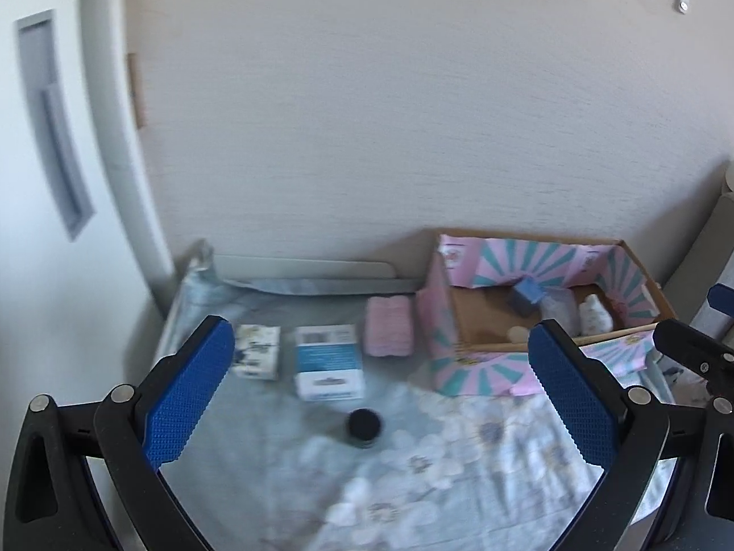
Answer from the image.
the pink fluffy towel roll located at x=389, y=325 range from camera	40 cm
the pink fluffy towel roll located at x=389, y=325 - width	6 cm
